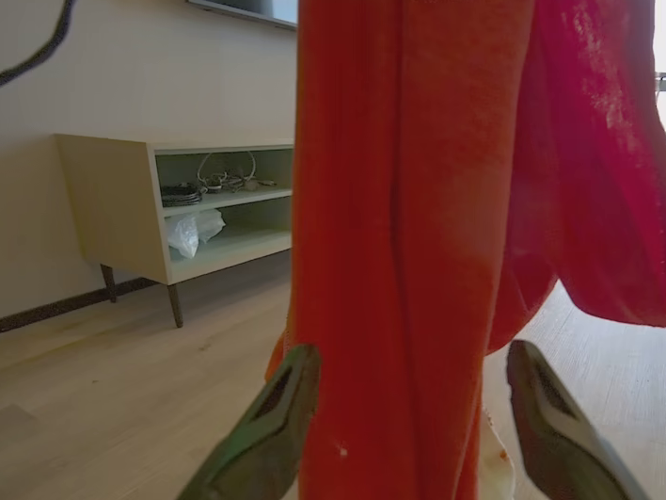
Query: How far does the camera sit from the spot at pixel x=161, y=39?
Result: 1.58 metres or so.
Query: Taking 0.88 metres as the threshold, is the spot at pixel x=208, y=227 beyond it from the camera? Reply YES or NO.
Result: YES.
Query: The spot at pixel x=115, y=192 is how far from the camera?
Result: The depth is 1.36 metres.
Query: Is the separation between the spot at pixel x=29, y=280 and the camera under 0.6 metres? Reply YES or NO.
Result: NO.
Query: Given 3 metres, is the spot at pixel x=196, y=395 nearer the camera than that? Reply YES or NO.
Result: YES.
